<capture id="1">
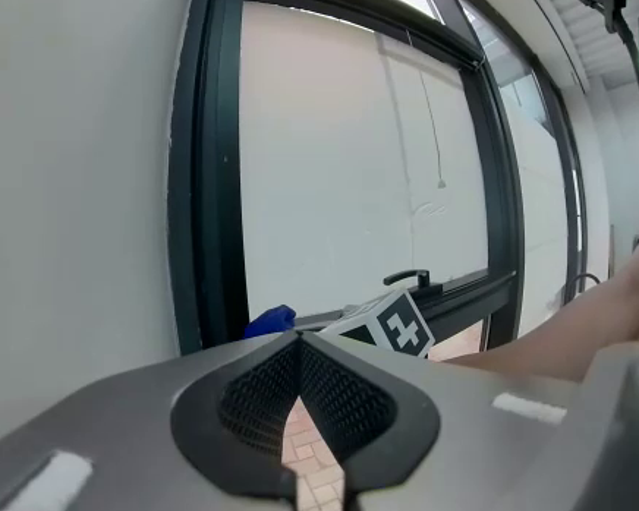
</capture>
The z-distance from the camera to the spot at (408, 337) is 17.9 cm.
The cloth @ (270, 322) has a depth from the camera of 27.4 cm.
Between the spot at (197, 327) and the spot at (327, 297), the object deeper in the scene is the spot at (327, 297).
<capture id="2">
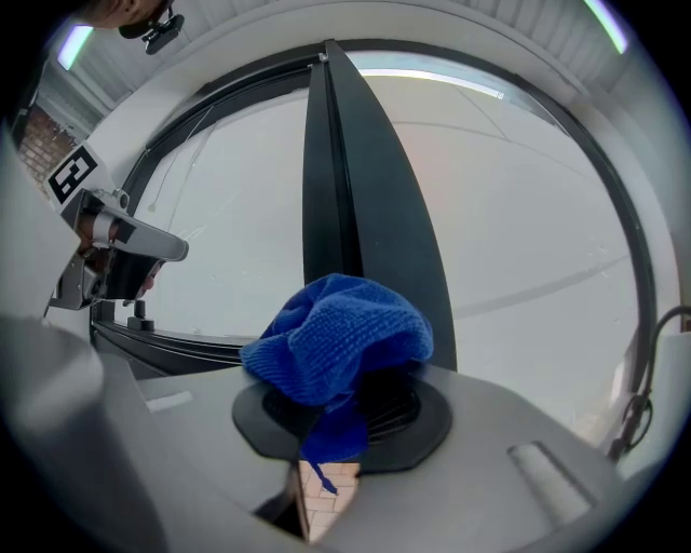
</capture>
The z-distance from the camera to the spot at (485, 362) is 16.8 cm.
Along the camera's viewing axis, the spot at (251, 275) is 22.2 cm out.
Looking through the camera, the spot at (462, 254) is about 20.6 cm away.
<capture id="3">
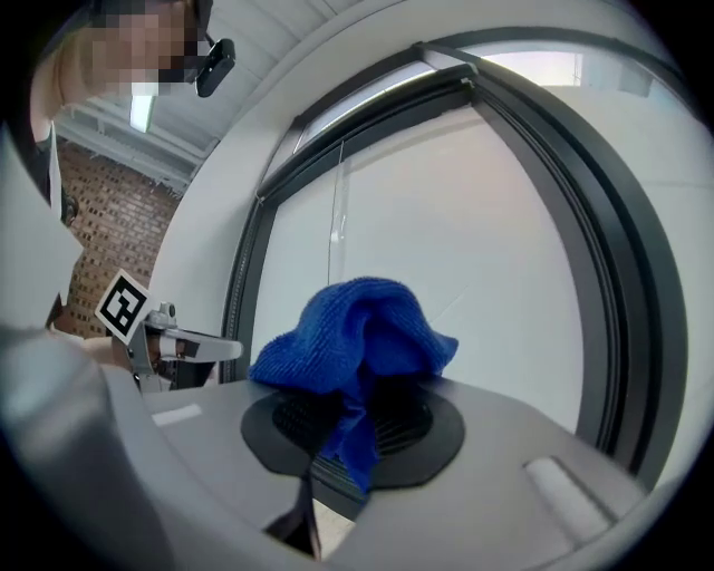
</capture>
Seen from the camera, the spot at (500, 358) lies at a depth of 16.6 cm.
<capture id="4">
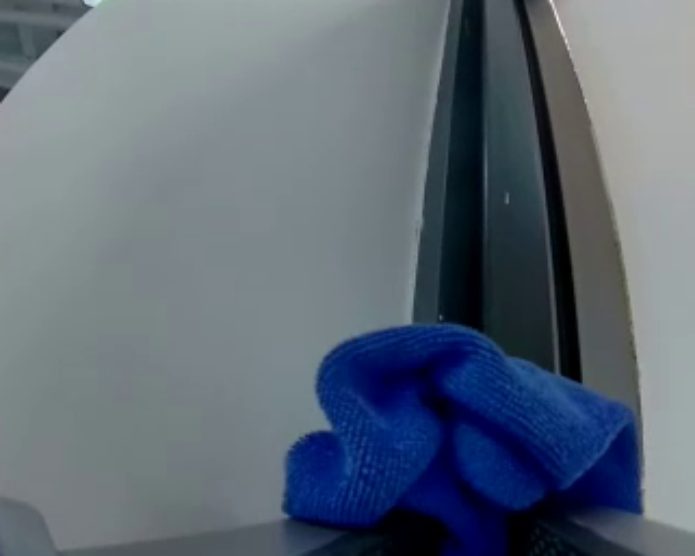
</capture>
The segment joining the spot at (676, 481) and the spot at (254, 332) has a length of 22.4 cm.
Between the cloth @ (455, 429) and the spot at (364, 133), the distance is 22.7 cm.
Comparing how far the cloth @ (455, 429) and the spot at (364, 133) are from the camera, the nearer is the cloth @ (455, 429).
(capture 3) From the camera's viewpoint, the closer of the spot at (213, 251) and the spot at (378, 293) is the spot at (378, 293).
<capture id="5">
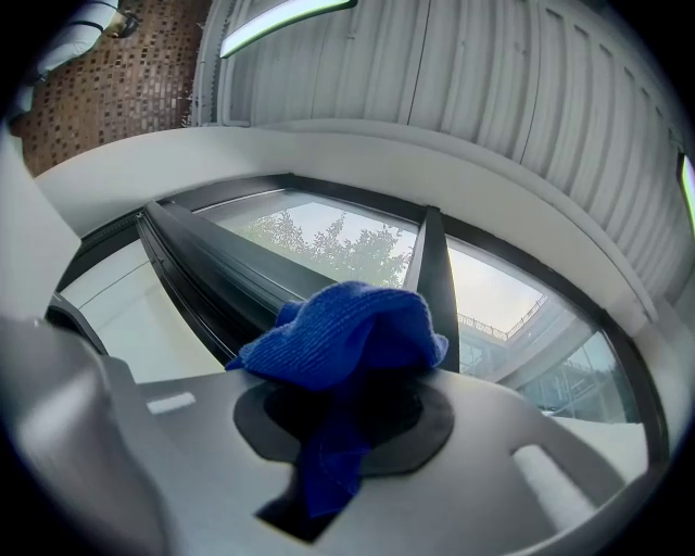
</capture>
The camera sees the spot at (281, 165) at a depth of 92.2 cm.
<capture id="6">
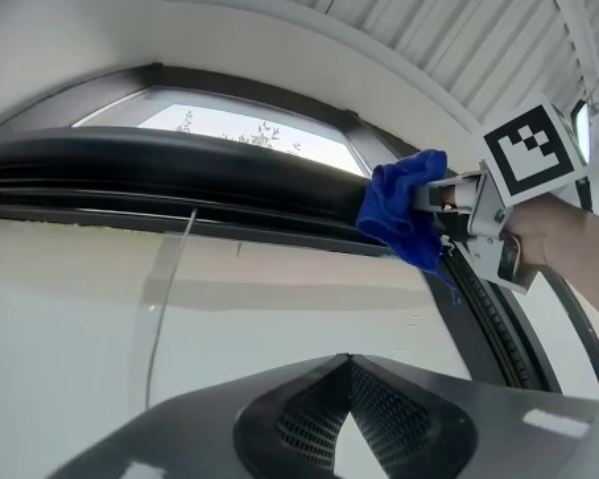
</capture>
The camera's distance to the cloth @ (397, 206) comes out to 18.7 cm.
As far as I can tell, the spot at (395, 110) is 91.6 cm from the camera.
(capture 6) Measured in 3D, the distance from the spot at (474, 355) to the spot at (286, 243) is 32.4 cm.
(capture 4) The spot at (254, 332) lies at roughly 18.9 cm from the camera.
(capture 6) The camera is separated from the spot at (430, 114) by 91.7 cm.
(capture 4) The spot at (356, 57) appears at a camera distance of 28.7 cm.
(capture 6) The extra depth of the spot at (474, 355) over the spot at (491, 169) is 9.1 cm.
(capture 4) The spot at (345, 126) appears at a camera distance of 25.0 cm.
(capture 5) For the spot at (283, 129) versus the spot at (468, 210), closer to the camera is the spot at (468, 210).
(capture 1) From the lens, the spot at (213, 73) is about 23.4 cm away.
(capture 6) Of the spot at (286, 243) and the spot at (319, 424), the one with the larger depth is the spot at (286, 243).
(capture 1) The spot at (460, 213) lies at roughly 60.0 cm from the camera.
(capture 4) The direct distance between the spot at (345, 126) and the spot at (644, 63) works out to 22.3 cm.
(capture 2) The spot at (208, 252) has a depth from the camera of 24.1 cm.
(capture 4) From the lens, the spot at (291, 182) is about 22.4 cm away.
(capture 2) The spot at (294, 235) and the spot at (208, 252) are 17.3 cm apart.
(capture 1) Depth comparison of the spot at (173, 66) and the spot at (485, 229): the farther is the spot at (485, 229).
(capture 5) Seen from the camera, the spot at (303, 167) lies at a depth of 96.1 cm.
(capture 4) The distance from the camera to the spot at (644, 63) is 14.8 cm.
